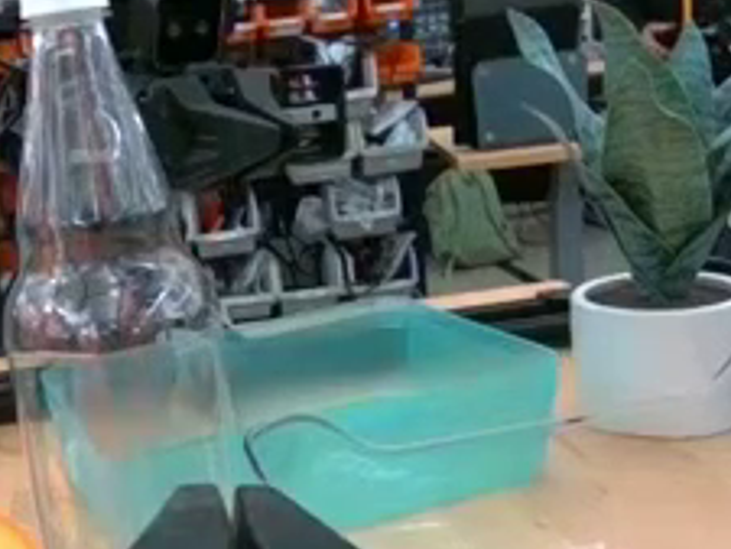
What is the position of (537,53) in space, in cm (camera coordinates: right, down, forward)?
(9.6, -12.9, 67.2)

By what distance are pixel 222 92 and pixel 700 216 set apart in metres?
0.27

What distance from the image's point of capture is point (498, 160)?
225.8cm

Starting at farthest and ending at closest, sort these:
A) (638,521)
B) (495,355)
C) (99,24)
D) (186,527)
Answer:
(495,355) → (638,521) → (99,24) → (186,527)

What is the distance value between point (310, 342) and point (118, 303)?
0.36m

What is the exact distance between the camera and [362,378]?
0.72 meters

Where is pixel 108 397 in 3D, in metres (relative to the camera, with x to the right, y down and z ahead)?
(-0.094, 0.045, 0.378)

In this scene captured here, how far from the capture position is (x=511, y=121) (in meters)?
2.31

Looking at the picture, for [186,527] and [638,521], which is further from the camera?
[638,521]

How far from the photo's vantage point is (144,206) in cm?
38.0

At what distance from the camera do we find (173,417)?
0.39 m

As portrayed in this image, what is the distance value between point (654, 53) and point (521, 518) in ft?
0.81

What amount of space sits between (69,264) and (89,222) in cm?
1.7

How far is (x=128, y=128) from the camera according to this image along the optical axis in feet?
1.25

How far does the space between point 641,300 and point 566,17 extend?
171.5 centimetres

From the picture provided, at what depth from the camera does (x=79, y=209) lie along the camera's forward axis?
36.8cm

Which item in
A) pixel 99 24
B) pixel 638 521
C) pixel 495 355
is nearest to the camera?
pixel 99 24

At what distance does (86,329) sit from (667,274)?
1.272ft

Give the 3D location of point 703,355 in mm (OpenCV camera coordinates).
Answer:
(179, 46, 632)

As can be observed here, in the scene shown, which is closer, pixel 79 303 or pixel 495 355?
pixel 79 303

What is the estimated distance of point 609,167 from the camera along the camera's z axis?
622mm

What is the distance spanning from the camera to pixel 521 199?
12.704 ft
